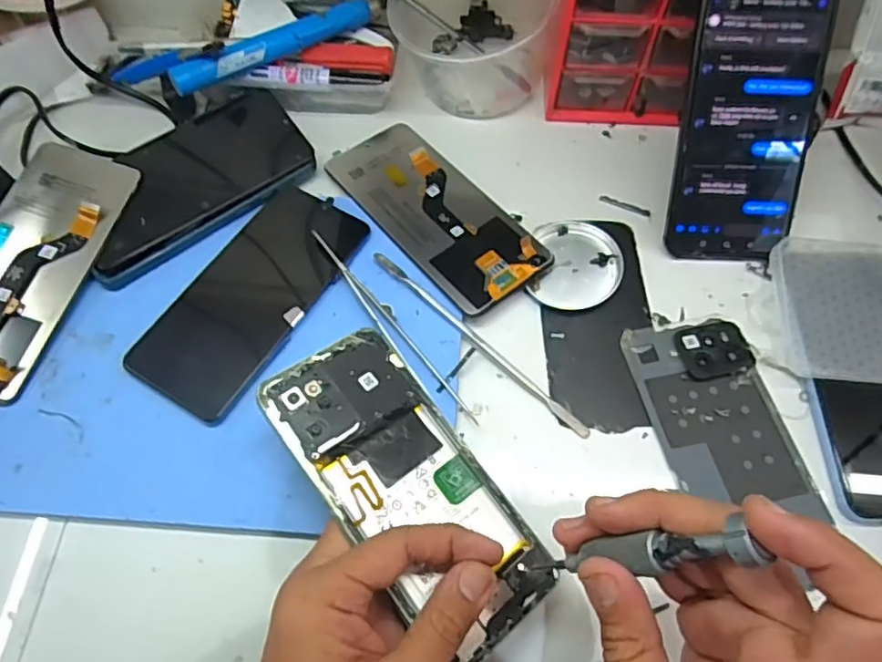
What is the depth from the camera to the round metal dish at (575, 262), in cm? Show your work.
Opposite edges: (525, 285), (619, 285)
Physical size across the view ≈ 6.1 cm
Apparent size = 619 − 525 = 94 px
Focal length ≈ 610 px
Depth = focal length × physical size / apparent size = 610 × 6.1 / 94 = 39.6 cm
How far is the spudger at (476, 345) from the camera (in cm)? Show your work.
Opposite edges: (374, 254), (588, 437)
Physical size across the view ≈ 17.0 cm
Apparent size = √((588 − 374)² + (437 − 254)²) = 282 px
Depth = focal length × physical size / apparent size = 610 × 17.0 / 282 = 36.8 cm
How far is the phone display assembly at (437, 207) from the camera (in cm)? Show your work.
Opposite edges: (365, 140), (514, 291)
Physical size across the view ≈ 14.4 cm
Apparent size = √((514 − 365)² + (291 − 140)²) = 212 px
Depth = focal length × physical size / apparent size = 610 × 14.4 / 212 = 41.4 cm
